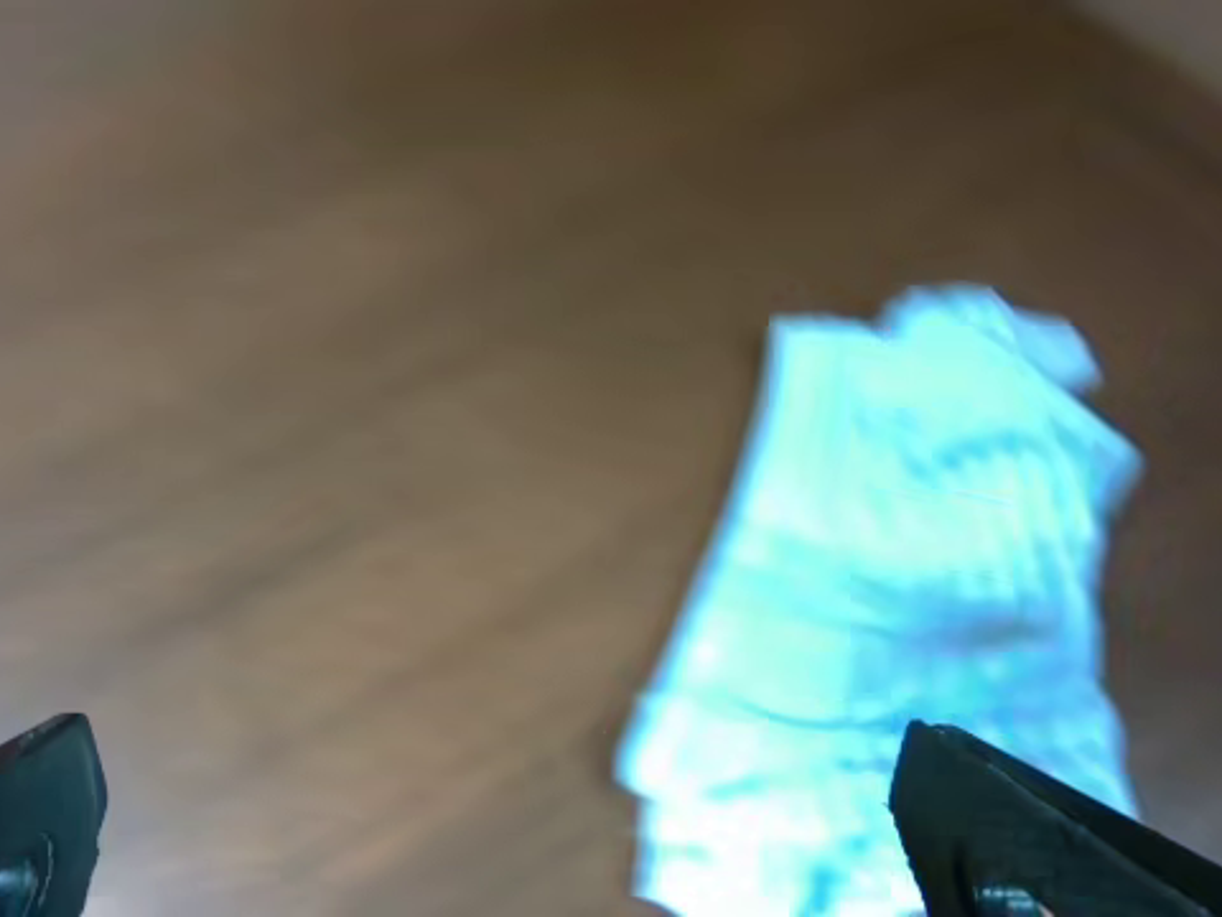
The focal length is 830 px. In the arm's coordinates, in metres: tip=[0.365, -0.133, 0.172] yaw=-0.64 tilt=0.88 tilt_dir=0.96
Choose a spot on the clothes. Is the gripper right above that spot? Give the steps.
Clothes: at (907, 599)
Going straight down, the gripper lands at: (540, 818)
Gap right in the image ≈ 0.127 m
Gap up in the image ≈ 0.069 m
Image right, in the arm's axes = (cos(yaw), sin(yaw)) = (cos(-0.64), sin(-0.64)) = (0.802, -0.597)
Image up, in the arm's axes = (-sin(yaw), cos(yaw)) = (0.597, 0.802)
Move = gap right * image right + gap up * image up = 0.127 * (0.802, -0.597) + 0.069 * (0.597, 0.802) = (0.143, -0.020) m
Target = tip + move = (0.365, -0.133) + (0.143, -0.020) = (0.508, -0.153) m
Distance to move = sqrt(0.143^2 + (-0.020)^2) = 0.144 m
Lined up (within 0.02 m)? 0.144 >= 0.02, so no
